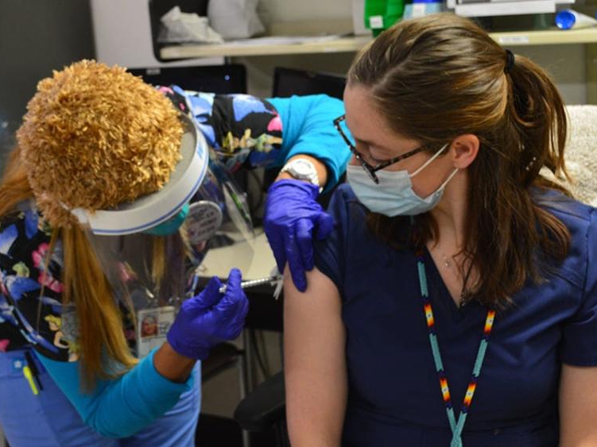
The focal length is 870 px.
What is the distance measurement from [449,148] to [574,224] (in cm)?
26

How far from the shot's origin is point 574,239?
1.40 metres

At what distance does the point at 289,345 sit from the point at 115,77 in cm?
52

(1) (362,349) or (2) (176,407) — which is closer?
(1) (362,349)

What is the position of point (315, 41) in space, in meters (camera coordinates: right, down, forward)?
(0.05, -0.52, 2.49)

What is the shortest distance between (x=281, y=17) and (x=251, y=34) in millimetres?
148

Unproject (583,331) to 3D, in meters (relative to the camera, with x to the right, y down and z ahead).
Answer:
(0.45, 0.17, 1.38)

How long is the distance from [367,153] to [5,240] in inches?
25.3

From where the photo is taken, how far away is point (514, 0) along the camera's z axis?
2076 millimetres

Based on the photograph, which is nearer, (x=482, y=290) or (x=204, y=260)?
(x=482, y=290)

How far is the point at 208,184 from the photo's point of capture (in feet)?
4.72

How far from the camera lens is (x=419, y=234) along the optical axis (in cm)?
143

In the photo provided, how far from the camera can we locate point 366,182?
1362 mm

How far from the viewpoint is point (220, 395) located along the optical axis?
3.29 metres

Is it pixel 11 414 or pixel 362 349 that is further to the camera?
pixel 11 414

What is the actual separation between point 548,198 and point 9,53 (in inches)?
77.7

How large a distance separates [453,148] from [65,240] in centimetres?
65

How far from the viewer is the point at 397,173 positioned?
1.32 metres

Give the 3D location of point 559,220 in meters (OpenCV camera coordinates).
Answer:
(0.42, -0.01, 1.40)

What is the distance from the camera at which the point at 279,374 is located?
178cm

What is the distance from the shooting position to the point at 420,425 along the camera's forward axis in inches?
55.5
